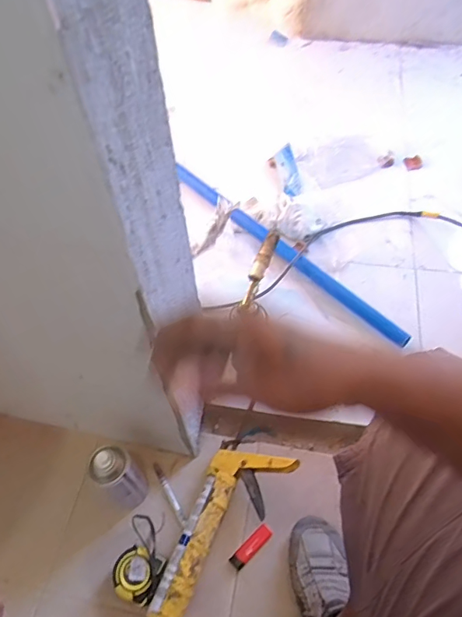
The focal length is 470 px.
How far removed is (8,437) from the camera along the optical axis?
87.8 centimetres

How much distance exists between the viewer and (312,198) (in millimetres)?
1169

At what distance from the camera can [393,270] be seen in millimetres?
1023

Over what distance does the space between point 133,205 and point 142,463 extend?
1.917 feet

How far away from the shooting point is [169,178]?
0.490 m

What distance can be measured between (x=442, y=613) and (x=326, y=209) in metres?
0.905

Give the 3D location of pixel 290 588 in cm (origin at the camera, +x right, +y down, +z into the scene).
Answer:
(9.1, 42.9, 72.6)

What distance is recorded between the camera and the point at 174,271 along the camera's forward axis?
1.827ft

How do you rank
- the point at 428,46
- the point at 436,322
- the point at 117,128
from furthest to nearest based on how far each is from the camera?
1. the point at 428,46
2. the point at 436,322
3. the point at 117,128

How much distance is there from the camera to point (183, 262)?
593 millimetres

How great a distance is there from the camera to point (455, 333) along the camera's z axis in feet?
3.136

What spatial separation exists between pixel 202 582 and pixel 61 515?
10.48 inches

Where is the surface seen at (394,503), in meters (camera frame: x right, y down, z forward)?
(0.166, 0.198, 0.480)

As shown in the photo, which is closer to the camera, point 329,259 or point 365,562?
point 365,562

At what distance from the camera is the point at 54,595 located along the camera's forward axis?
0.748 m

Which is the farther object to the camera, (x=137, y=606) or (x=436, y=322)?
(x=436, y=322)

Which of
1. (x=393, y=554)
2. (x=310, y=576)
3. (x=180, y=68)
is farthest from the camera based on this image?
(x=180, y=68)

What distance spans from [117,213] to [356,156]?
3.295ft

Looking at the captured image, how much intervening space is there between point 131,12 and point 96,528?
29.74 inches

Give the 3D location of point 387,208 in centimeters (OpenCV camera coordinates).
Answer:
(40.5, -25.9, 120.7)

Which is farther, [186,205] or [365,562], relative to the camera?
[186,205]

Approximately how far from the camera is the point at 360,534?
511mm

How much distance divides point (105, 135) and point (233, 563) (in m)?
0.683
